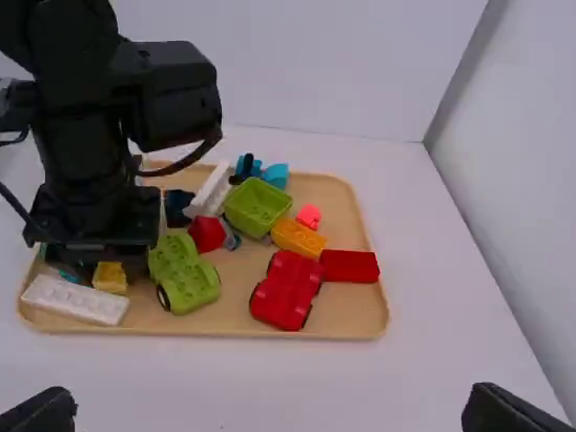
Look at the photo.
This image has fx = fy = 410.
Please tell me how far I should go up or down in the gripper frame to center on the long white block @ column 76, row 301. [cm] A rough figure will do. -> Down 14 cm
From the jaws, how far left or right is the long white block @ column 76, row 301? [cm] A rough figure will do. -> Left 19 cm
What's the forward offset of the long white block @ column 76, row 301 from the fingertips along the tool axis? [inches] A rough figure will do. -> 11 in
